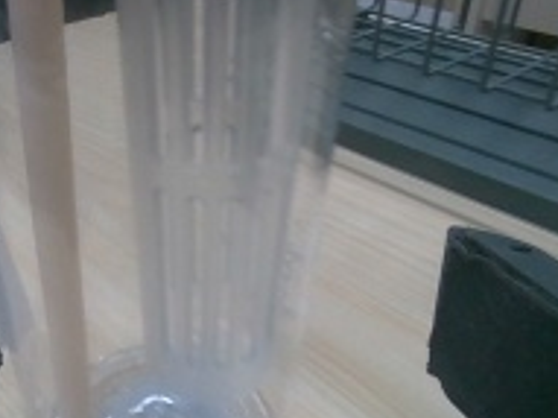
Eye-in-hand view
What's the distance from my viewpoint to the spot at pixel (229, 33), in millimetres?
100 millimetres.
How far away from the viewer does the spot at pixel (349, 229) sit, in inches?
11.0 inches.
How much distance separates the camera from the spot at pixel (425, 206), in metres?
0.301 metres.
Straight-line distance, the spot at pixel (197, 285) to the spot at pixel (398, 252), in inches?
6.2 inches.
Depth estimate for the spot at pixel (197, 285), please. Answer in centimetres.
12.4 centimetres.
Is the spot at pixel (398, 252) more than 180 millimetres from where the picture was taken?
Yep.
